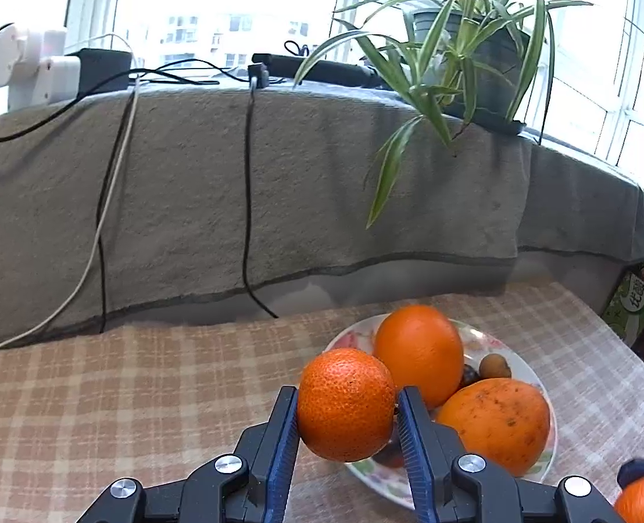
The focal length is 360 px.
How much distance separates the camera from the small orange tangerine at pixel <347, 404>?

Approximately 0.096 metres

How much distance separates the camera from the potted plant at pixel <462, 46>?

Approximately 0.189 metres

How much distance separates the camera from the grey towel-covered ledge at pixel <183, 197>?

Approximately 0.264 metres

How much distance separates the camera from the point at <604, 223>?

Approximately 0.463 metres

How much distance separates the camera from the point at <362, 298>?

Approximately 0.386 metres

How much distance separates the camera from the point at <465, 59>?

Approximately 0.184 metres

